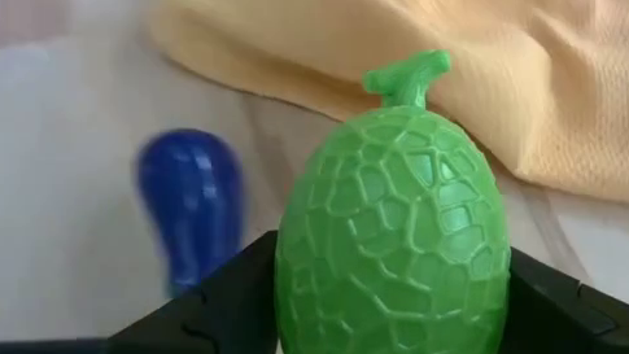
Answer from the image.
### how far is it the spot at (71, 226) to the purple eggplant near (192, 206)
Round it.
approx. 5 cm

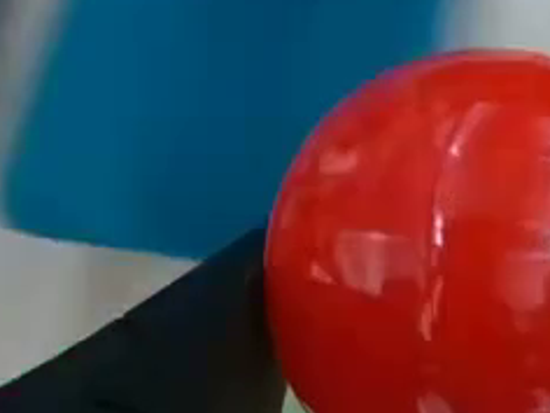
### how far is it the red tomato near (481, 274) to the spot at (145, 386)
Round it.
approx. 3 cm

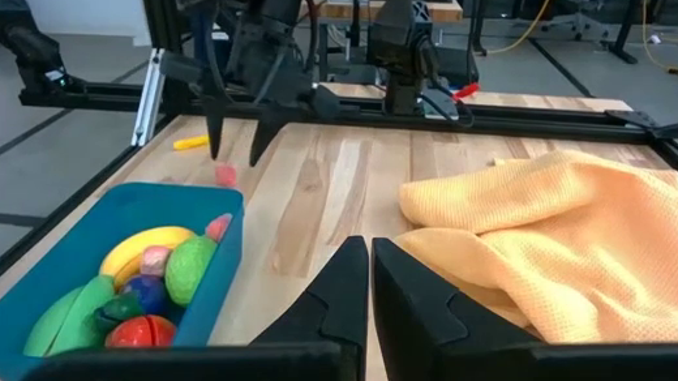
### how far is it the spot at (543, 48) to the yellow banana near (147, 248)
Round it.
approx. 439 cm

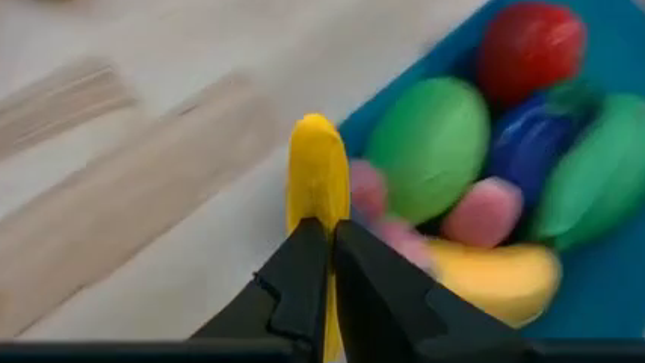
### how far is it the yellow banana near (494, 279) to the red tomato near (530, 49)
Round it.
approx. 11 cm

